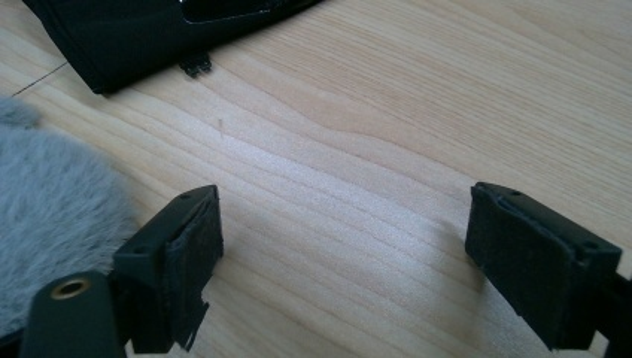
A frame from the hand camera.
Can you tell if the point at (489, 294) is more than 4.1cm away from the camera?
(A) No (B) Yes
B
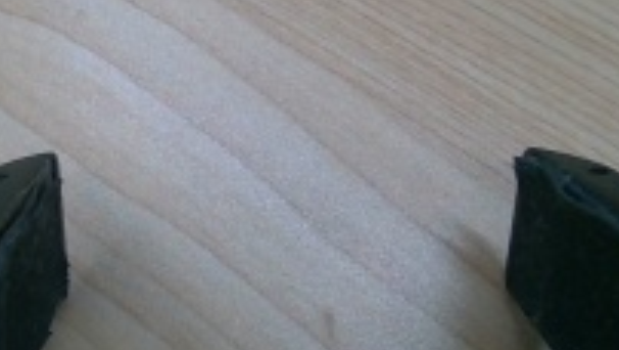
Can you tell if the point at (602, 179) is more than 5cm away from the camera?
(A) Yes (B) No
A
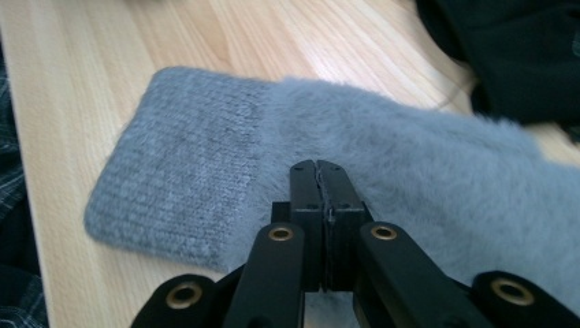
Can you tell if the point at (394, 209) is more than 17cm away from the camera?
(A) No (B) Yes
A
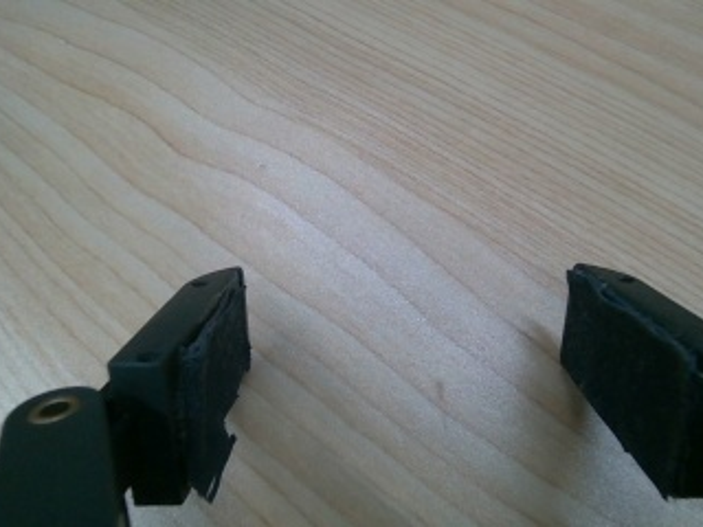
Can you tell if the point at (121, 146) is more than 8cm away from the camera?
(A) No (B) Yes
B
